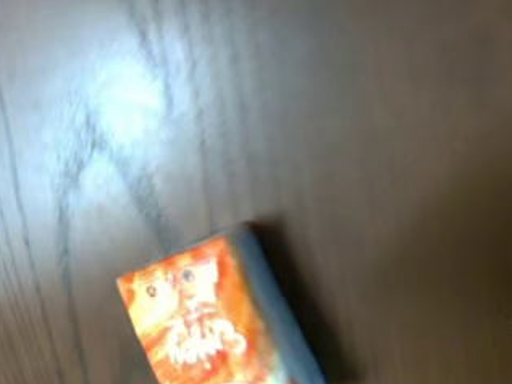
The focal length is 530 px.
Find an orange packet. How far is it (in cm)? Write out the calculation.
Location: (235, 368)
Endpoints: (157, 378), (290, 313)
Span in the image = √((290 − 157)² + (378 − 313)²) = 148 px
Physical span ≈ 5.6 cm
Distance = focal length × physical span / span in the image = 530 × 5.6 / 148 = 20.1 cm
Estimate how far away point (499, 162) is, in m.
0.169
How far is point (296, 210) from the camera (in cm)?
19.4
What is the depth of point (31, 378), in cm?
26.1
